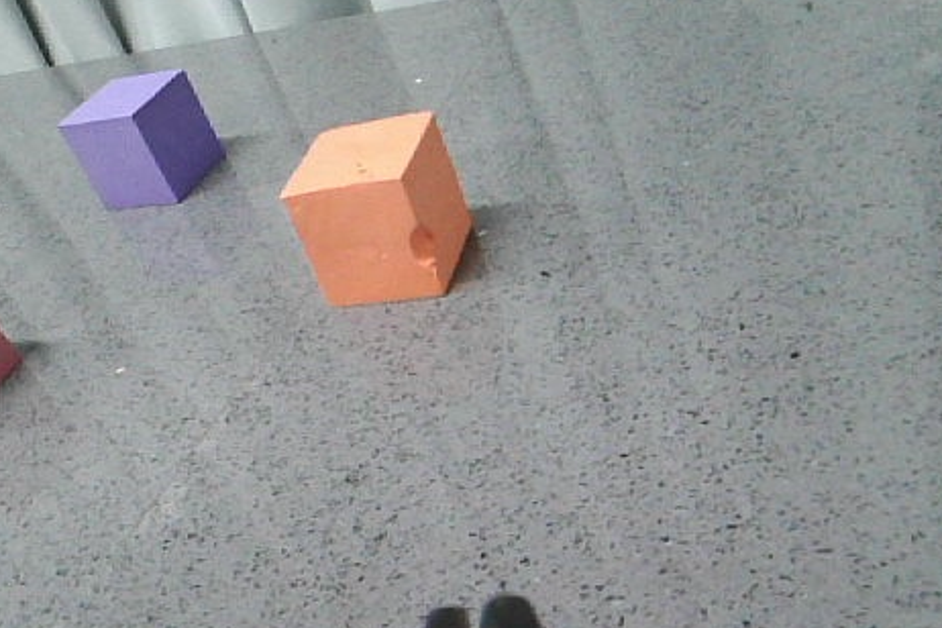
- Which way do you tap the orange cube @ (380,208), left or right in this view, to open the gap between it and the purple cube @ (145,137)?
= right
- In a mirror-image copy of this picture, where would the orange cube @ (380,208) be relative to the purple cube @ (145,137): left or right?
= left
